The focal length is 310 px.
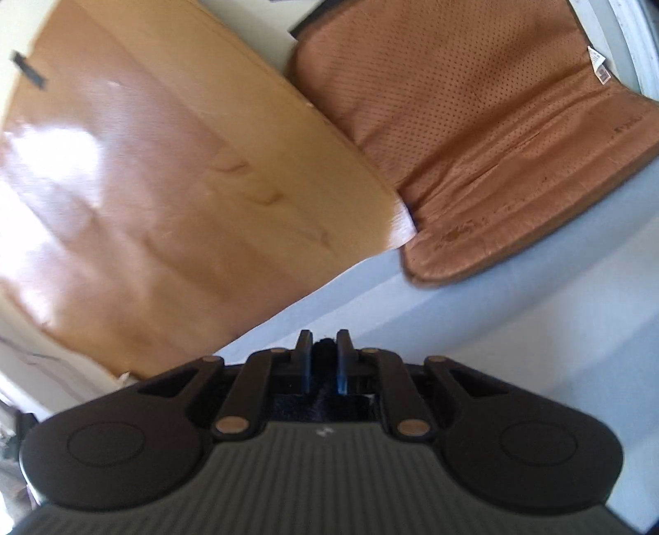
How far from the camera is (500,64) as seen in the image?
191mm

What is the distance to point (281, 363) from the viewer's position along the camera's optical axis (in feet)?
0.31

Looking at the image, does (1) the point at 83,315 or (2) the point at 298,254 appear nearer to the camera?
(2) the point at 298,254

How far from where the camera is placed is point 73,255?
0.33m

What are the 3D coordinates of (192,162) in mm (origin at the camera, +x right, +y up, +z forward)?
(-136, 107, 260)

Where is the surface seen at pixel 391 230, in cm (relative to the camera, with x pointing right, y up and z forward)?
(6.3, 4.4, 31.1)

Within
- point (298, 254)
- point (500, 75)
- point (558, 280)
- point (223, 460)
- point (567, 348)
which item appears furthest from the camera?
point (298, 254)

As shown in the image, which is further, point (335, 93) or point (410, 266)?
point (410, 266)

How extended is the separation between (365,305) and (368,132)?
0.540 feet

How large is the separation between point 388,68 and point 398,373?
0.780ft

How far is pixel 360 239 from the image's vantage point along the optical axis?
320 mm

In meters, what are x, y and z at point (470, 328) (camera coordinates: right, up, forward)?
(0.099, -0.040, 0.196)

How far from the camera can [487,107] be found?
0.22 meters

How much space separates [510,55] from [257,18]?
0.23 meters

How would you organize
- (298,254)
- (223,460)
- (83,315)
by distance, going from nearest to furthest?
(223,460) < (298,254) < (83,315)

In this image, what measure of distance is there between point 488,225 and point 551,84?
17.4 centimetres

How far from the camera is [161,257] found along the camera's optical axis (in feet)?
1.11

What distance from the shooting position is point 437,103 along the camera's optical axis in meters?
0.22

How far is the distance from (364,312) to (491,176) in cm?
18.7

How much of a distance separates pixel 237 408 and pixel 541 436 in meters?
0.07

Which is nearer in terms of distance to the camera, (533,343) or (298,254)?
(533,343)

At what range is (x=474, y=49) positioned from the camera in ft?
0.61

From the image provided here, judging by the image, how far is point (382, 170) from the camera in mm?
266
